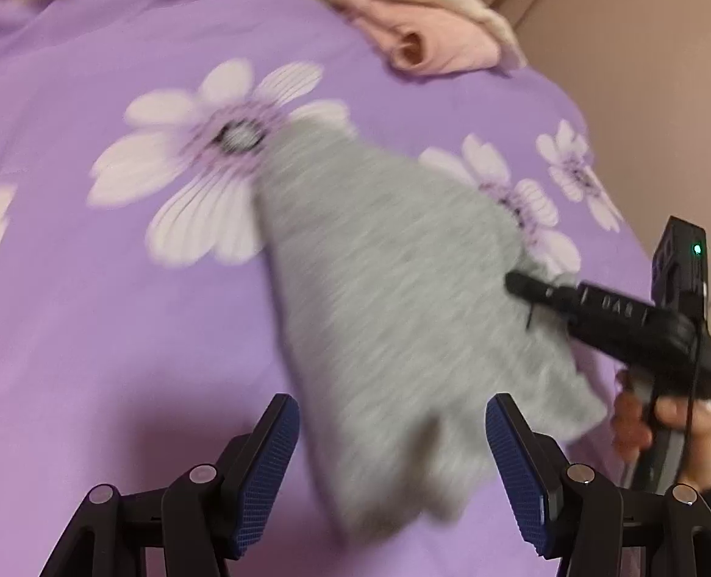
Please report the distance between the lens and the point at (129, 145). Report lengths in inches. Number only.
10.0
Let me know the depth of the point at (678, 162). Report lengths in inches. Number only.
28.4
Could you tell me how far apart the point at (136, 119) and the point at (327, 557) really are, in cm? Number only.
35.5
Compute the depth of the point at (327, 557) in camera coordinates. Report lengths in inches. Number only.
6.2
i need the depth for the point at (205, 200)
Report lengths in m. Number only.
0.254
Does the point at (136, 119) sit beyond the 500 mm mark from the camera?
no
